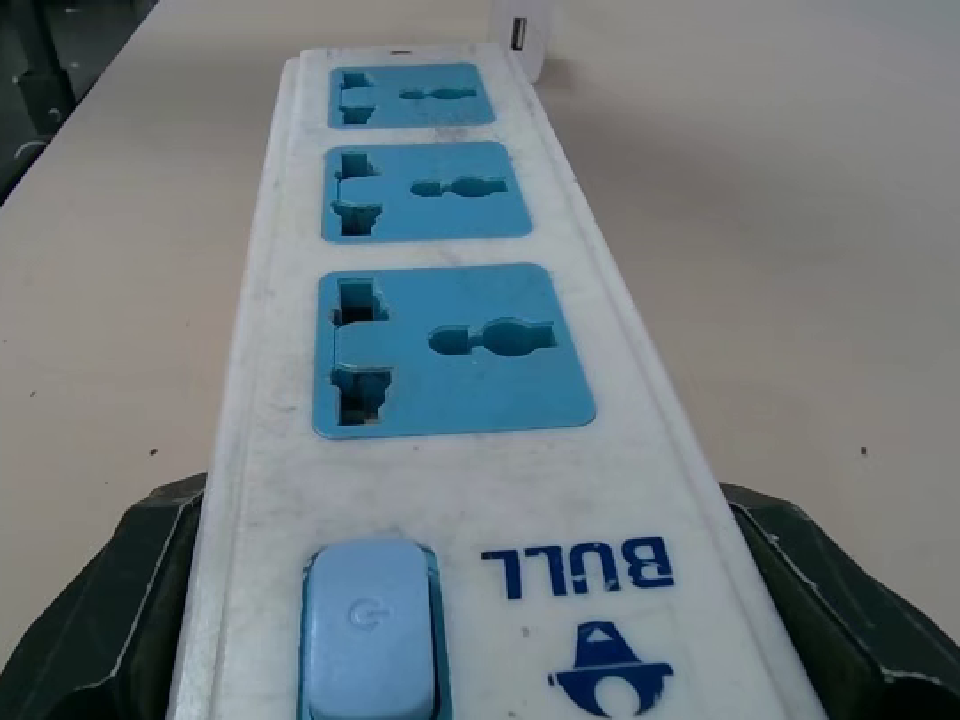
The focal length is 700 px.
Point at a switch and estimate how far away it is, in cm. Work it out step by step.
Position in the image: (369, 633)
Edge pixels: (306, 641), (433, 641)
Size in pixels = 433 - 306 = 127 px
Actual size ~ 1.1 cm
Depth = focal length * actual size / size in pixels = 700 * 1.1 / 127 = 6.1 cm
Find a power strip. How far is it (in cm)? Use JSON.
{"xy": [476, 577], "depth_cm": 6.6}
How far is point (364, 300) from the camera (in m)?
0.097
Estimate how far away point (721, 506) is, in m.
0.071
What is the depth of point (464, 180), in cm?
11.4
